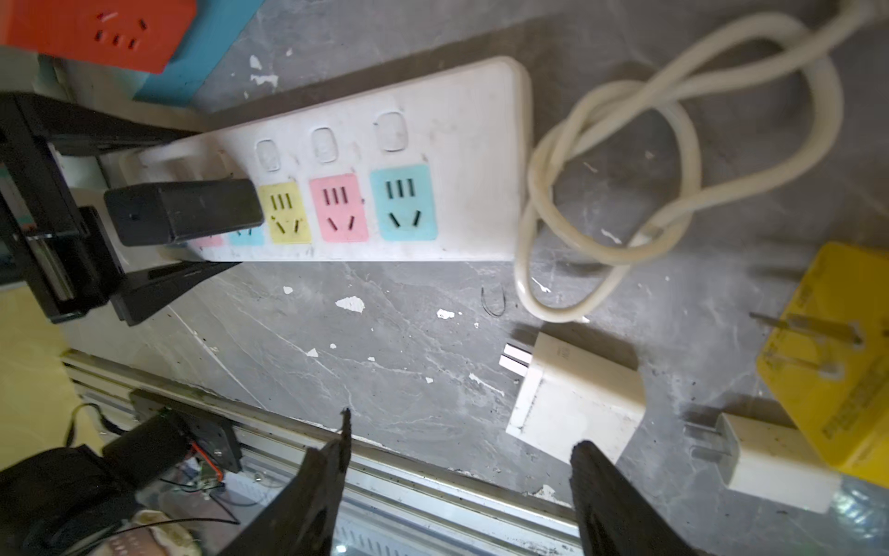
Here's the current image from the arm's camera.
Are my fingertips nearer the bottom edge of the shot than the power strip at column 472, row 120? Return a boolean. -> true
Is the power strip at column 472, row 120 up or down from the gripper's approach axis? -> up
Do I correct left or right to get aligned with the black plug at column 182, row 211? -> left
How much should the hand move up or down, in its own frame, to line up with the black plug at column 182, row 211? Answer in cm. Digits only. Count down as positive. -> -4.7
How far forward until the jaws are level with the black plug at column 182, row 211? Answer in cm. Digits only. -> 9.0
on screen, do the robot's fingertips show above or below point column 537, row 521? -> above
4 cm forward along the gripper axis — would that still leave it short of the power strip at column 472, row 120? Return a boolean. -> true
